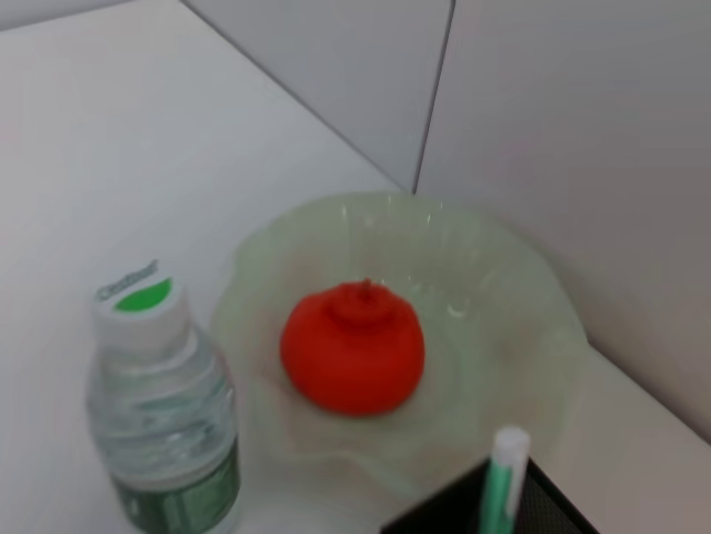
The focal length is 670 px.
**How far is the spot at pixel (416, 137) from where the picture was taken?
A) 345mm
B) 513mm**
B

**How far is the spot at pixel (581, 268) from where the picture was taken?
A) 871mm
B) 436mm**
B

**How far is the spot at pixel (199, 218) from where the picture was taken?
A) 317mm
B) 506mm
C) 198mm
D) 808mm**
B

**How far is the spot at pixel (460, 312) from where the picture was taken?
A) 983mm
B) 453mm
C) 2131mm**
B

